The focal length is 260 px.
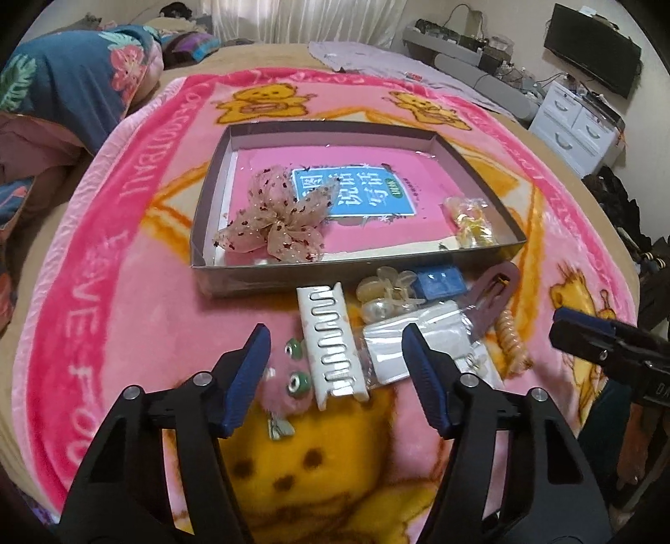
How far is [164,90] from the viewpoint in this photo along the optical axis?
0.394 metres

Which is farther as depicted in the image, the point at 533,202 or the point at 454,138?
the point at 454,138

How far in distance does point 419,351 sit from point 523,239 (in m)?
0.213

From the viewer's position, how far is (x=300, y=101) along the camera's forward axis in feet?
1.401

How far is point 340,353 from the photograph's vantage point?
0.134 meters

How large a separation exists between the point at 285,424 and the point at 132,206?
282 millimetres

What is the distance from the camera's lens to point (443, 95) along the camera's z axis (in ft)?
2.074

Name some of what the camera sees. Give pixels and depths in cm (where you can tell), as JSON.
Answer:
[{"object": "white comb clip", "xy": [330, 340], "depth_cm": 13.8}, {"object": "pink blanket", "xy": [126, 293], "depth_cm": 16.6}, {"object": "lace bow", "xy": [277, 224]}, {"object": "box", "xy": [356, 276], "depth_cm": 18.4}]

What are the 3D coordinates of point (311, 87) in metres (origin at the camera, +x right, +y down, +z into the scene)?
(-0.051, -0.410, 0.487)

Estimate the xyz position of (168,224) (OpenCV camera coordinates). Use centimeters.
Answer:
(-16.5, -4.2, 21.7)

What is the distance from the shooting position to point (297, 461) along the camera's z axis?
0.118m

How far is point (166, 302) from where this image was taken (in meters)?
0.170

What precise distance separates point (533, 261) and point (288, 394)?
309mm

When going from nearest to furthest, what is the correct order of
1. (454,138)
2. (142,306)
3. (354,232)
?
(142,306) → (354,232) → (454,138)

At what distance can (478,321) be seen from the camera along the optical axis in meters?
0.164

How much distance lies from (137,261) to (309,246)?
0.534ft

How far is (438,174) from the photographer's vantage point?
319 mm
